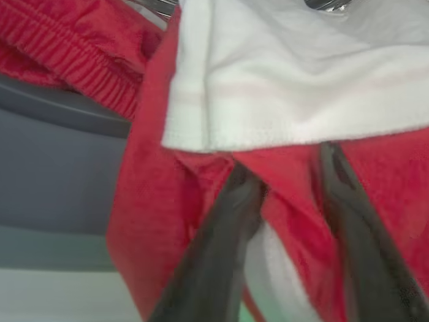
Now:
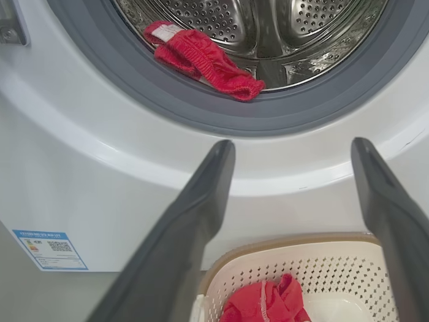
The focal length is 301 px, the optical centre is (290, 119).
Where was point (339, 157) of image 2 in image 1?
hidden
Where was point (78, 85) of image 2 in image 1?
out of view
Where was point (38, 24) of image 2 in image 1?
out of view
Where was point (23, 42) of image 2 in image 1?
out of view
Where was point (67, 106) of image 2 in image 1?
out of view
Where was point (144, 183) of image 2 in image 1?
out of view
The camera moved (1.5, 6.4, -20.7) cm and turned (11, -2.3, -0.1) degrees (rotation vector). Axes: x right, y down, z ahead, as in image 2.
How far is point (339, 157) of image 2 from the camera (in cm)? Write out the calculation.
Match in image 1: hidden, so can't triangulate
Depth by eye ≈ 34.4 cm
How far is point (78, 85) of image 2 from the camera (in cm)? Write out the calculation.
Match in image 1: out of view, so can't triangulate
Depth by eye ≈ 26.1 cm
